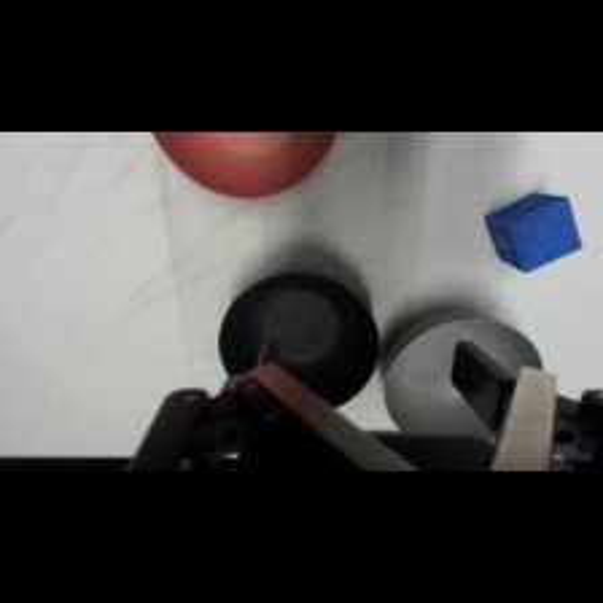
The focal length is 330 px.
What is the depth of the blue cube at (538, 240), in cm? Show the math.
Real size ≈ 6.7 cm
Opposite edges: (522, 201), (548, 262)
Apparent size = √((548 - 522)² + (262 - 201)²) = 66 px
Distance = focal length × real size / apparent size = 330 × 6.7 / 66 = 33.5 cm
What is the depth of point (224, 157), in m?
0.331
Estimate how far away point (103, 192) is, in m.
0.358
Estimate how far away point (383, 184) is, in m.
0.347
